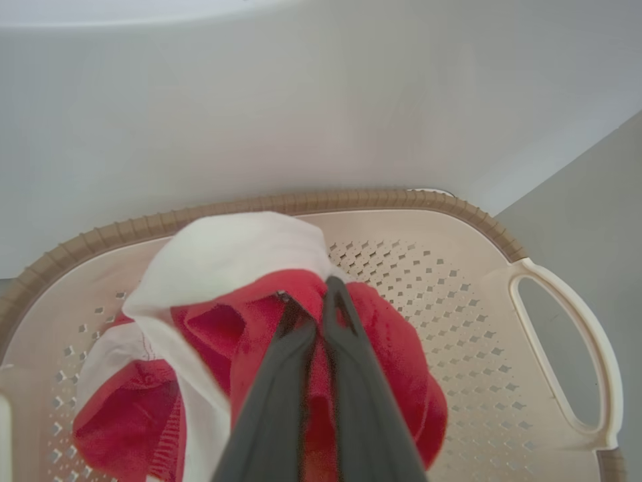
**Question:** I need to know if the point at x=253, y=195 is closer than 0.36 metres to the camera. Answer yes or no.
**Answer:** yes

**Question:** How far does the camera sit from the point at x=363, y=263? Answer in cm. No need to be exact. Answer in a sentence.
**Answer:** The distance between the lens and the point at x=363, y=263 is 22 centimetres.

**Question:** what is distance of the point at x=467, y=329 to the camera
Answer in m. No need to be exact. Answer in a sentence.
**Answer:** The camera is separated from the point at x=467, y=329 by 0.20 metres.

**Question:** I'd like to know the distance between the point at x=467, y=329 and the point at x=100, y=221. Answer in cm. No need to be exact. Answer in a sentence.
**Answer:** The Euclidean distance from the point at x=467, y=329 to the point at x=100, y=221 measures 21 centimetres.

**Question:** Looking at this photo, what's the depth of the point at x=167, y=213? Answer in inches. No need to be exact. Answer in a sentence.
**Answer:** The distance from the camera to the point at x=167, y=213 is 6 inches.

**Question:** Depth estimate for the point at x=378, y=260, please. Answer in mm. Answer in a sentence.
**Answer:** From the lens, the point at x=378, y=260 is about 213 millimetres away.

